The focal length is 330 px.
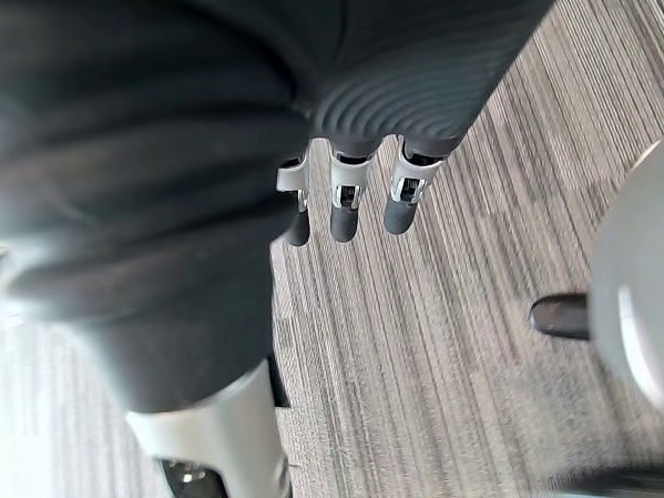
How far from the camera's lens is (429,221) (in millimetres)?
621

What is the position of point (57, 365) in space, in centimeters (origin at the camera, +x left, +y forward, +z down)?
(98.2, 113.5, 41.6)

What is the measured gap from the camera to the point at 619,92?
52.4cm

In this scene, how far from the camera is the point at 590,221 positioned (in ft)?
1.707

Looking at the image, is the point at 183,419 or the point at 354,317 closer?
the point at 183,419

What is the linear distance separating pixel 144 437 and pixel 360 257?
0.615 meters

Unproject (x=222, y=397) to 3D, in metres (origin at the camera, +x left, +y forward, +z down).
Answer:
(0.022, 0.066, 0.030)

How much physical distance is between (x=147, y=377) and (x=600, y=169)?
65.3cm

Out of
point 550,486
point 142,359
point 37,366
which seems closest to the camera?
point 142,359

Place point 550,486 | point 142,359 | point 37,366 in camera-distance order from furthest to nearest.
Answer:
point 37,366, point 550,486, point 142,359

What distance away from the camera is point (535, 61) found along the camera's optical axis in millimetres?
578

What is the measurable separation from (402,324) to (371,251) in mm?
152

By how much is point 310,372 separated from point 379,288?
23.4 cm

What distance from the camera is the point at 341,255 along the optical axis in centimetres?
69.2

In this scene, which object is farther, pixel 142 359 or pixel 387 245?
pixel 387 245

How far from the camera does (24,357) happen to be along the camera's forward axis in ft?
4.078

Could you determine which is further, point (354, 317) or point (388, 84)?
point (354, 317)

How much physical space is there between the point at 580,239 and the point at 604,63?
273mm

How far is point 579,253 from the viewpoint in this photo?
1.708 ft

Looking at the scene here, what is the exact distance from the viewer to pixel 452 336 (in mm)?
584

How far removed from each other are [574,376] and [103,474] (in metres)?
1.265

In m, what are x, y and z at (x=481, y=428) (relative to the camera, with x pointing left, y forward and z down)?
(-0.246, 0.550, 0.296)

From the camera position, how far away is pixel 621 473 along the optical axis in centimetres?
46.8
